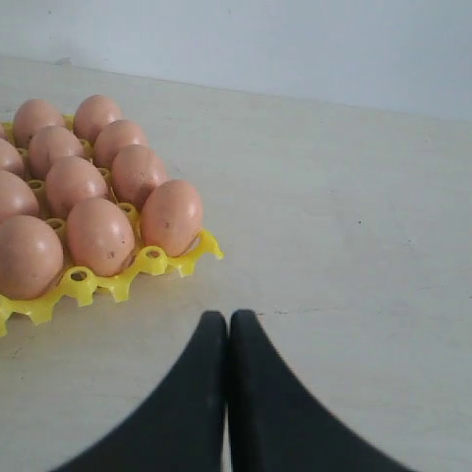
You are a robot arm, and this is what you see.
Q1. Is the breadth of the eggs smaller than 20 mm?
A1. no

Q2. Can you measure the eggs at (101, 233) to the tray at (156, 263)?
A2. 39 mm

